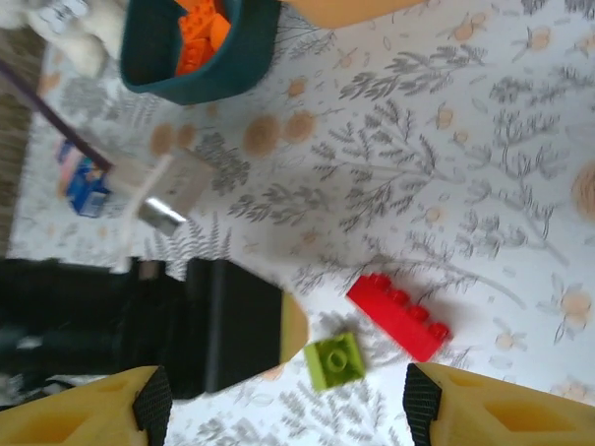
Was the camera aimed too far right to have the red studded plastic brick near (405,322) centred?
no
Which of right or left would make the claim 'the red studded plastic brick near (405,322) isn't on the gripper's ___' the truth, judging by the camera view?
left
